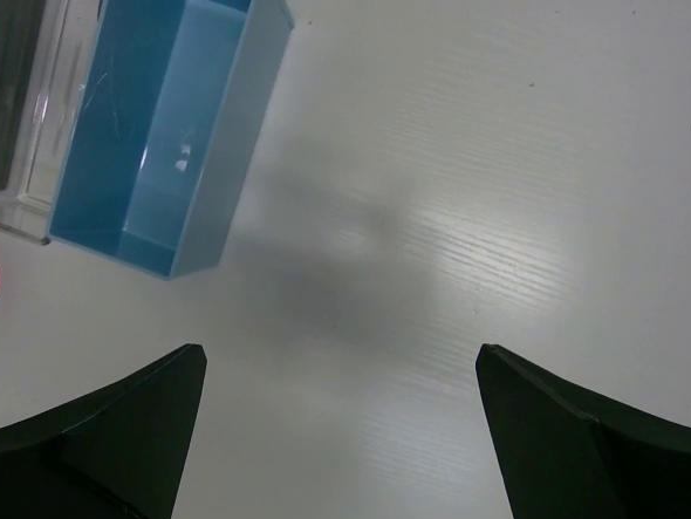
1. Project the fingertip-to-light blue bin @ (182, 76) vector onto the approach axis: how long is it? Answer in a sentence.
Ignoring sideways offset, the light blue bin @ (182, 76) is ahead of the fingertips along the gripper's axis by 0.213 m.
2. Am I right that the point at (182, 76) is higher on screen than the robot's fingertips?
Yes.
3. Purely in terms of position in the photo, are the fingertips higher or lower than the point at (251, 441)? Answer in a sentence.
In the photo, the fingertips appear higher than the point at (251, 441).
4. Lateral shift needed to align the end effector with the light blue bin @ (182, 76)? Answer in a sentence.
Compared with the fingertips, the light blue bin @ (182, 76) sits off to the side by 0.101 m left.
